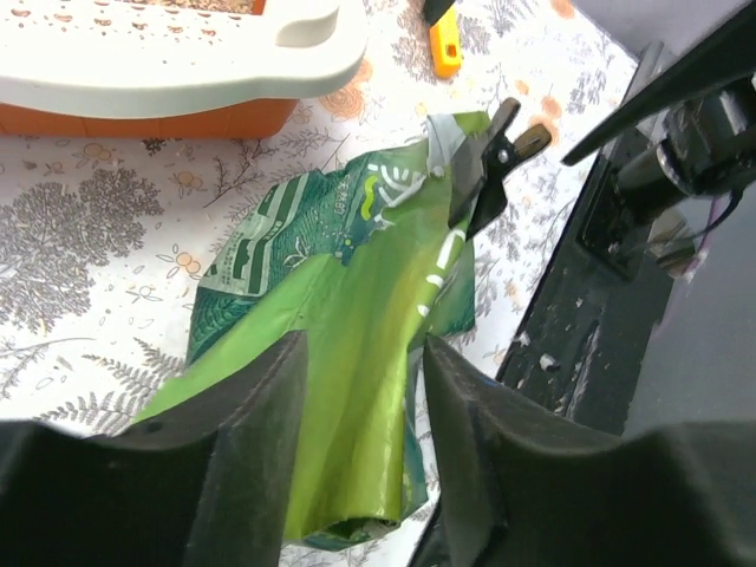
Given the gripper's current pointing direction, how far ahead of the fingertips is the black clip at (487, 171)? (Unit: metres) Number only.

0.091

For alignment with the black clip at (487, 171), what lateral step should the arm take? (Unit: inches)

2.1 right

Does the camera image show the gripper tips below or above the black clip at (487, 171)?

below

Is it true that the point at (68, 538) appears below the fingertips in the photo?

yes

